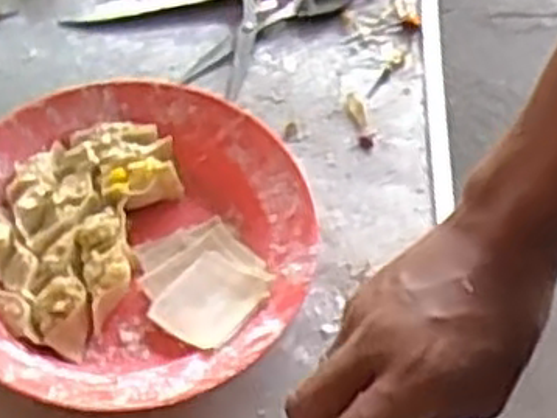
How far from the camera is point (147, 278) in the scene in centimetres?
55.1

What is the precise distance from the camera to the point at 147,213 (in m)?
0.58

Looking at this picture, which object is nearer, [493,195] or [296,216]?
[493,195]

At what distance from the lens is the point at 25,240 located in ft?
1.78

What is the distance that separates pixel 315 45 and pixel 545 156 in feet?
0.85

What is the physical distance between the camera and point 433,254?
462 millimetres

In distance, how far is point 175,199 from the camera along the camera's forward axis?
0.59m

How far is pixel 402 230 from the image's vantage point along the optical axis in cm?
59.0

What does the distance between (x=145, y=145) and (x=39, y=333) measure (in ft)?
0.44

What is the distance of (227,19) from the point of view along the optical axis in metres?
0.68

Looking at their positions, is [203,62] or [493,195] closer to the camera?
[493,195]

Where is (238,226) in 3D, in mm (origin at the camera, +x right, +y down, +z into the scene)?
(-23, 10, 579)

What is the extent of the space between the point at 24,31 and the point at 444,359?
1.255 ft

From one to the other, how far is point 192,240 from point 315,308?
80 mm

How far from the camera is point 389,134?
2.073 feet

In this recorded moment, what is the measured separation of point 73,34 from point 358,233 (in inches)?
9.34

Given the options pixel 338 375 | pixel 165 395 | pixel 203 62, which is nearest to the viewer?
pixel 338 375

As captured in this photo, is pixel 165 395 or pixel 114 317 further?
pixel 114 317

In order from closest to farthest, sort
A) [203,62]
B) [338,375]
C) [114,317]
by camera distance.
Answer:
[338,375]
[114,317]
[203,62]

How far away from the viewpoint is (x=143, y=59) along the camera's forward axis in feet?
2.13

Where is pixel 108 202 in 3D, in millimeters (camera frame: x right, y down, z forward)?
(-98, -3, 560)

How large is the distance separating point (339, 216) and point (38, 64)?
22.5cm

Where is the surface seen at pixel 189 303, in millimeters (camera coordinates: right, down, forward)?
(-49, 52, 538)
